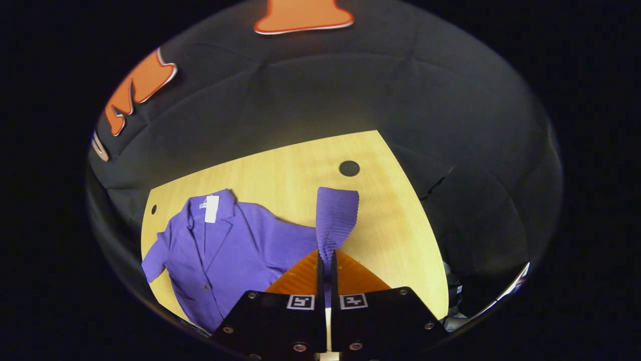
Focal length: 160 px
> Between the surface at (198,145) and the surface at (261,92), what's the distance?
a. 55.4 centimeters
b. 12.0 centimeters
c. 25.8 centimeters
c
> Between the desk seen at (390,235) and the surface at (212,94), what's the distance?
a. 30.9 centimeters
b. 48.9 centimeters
b
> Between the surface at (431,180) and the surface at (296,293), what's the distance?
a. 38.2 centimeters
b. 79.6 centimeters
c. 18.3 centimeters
b
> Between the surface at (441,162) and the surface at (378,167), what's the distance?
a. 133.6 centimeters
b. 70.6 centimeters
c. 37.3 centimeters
c
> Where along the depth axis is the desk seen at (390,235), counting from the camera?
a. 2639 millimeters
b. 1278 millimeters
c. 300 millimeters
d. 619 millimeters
c
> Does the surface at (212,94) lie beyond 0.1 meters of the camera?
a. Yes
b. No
a
